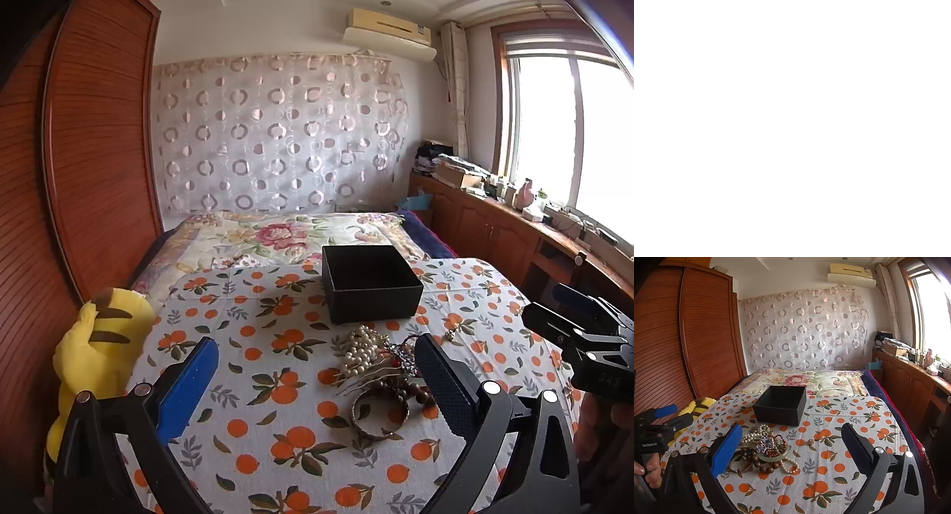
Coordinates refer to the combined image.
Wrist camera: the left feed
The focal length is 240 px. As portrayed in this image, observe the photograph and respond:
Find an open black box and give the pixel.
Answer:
(370, 285)

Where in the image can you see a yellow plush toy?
[99, 348]

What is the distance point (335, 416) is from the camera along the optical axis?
212 millimetres

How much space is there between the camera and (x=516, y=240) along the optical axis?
107.9cm

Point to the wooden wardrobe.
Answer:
(79, 158)

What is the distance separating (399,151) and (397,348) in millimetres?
2250

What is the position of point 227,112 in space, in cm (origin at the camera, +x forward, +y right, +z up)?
(164.3, -74.3, 131.9)

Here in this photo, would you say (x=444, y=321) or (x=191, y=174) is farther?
(x=191, y=174)

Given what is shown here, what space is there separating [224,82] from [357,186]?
1550 millimetres

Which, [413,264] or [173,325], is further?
[413,264]

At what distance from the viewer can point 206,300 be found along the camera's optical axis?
36.2 cm

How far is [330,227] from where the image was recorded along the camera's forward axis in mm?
1330

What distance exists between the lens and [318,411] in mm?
217

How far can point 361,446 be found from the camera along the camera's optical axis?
0.595 ft

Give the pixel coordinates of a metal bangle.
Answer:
[378,416]

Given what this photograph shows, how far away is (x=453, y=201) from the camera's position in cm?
162.6

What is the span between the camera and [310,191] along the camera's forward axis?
2145 mm

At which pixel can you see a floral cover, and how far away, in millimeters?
(285, 233), 1251 millimeters

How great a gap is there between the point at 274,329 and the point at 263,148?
1950 mm

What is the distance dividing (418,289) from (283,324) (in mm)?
189

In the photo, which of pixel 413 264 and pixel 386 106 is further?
pixel 386 106

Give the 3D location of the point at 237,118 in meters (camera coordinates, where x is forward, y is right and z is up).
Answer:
(1.686, -0.663, 1.271)
